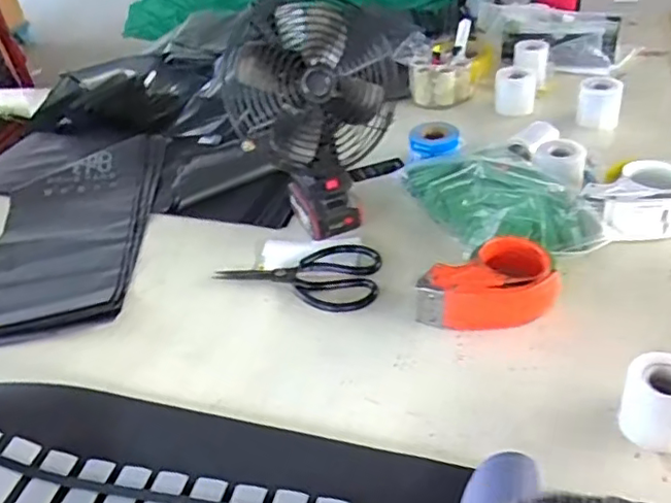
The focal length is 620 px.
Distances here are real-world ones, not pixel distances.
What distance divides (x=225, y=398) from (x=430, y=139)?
607mm

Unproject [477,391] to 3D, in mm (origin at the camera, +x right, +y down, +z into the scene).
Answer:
(153, 150, 664)

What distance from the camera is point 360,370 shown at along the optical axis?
2.270ft

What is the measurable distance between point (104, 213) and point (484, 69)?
48.05 inches

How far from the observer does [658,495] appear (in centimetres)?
54.1

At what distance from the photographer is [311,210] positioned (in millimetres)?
865

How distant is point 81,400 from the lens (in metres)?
0.674

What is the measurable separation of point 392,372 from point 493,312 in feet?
0.444

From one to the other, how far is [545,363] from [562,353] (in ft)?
0.079

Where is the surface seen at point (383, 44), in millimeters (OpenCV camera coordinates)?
(163, -693, 2087)

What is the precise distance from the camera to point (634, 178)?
93.6cm

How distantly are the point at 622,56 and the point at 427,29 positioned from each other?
0.666m

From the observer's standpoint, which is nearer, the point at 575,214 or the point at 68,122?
the point at 575,214

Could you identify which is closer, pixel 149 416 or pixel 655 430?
pixel 655 430

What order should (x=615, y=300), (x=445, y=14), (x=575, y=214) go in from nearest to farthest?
(x=615, y=300)
(x=575, y=214)
(x=445, y=14)

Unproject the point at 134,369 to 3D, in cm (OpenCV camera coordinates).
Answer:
(-22.6, 13.3, 71.1)

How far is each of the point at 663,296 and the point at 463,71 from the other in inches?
35.13

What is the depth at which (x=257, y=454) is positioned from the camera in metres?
0.604

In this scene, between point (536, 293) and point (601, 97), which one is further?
point (601, 97)

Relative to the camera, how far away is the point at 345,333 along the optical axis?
0.741 m

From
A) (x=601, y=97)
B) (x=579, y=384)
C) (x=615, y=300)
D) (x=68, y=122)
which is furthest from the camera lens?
(x=601, y=97)

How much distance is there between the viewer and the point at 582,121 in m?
1.323

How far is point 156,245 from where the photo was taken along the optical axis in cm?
91.3
